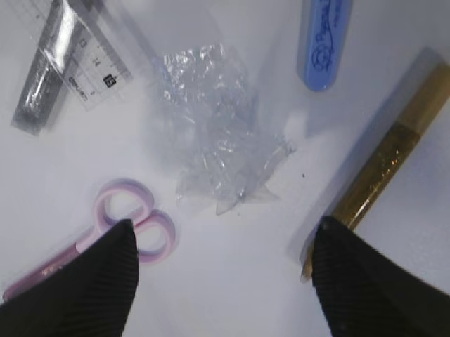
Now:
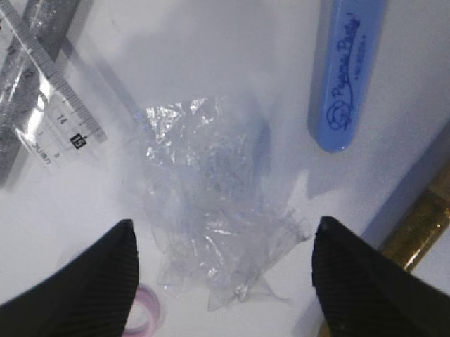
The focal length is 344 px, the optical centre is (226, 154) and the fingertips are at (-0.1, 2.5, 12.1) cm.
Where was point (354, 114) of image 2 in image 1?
[334, 56]
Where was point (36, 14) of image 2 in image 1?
out of view
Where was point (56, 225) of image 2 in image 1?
[89, 157]
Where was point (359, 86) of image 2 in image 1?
[338, 32]
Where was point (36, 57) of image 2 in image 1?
[76, 9]
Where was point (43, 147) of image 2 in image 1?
[81, 86]
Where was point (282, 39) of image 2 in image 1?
out of view
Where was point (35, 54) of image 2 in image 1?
[74, 6]
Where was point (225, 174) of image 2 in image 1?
[228, 109]
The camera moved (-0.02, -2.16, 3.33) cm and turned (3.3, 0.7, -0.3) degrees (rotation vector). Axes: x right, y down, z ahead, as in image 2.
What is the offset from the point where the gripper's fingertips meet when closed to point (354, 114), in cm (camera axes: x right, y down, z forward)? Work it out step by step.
Same point in image 1: (334, 56)
Lens distortion: small
With the camera's turn undone = (334, 56) rotated by (-3.3, -0.7, 0.3) degrees = (328, 78)
Disparity in y = 78 - 114 = -36 px
Pixels from centre = 78 - 154 = -76 px
Depth = (focal length * move down - pixels from centre * move ahead) / disparity = (344 * (-2.16) - (-76) * 3.33) / (-36) = (-743.04 - (-253.08)) / (-36) = -489.96 / (-36) = 13.6 cm
Right of the camera = (x - centre x) * depth / focal length = (354 - 226) * 13.6 / 344 = 5.1 cm
Down from the camera = (y - centre y) * depth / focal length = (114 - 154) * 13.6 / 344 = -1.6 cm
Offset = (right, down, depth) - fingertips = (5.1, -1.6, 13.6) - (-0.1, 2.5, 12.1) = (5.2, -4.1, 1.5) cm
Is that point where the fingertips would close? no
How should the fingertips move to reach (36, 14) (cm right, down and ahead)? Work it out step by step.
Same point in image 1: out of view, so can't triangulate
Depth by eye ~ 12.7 cm
Right of the camera = (x - centre x) * depth / focal length = (36 - 226) * 12.7 / 344 = -7.0 cm
Down from the camera = (y - centre y) * depth / focal length = (14 - 154) * 12.7 / 344 = -5.2 cm
Offset = (right, down, depth) - fingertips = (-7.0, -5.2, 12.7) - (-0.1, 2.5, 12.1) = (-6.9, -7.7, 0.6) cm
Is that point where the fingertips would close? no
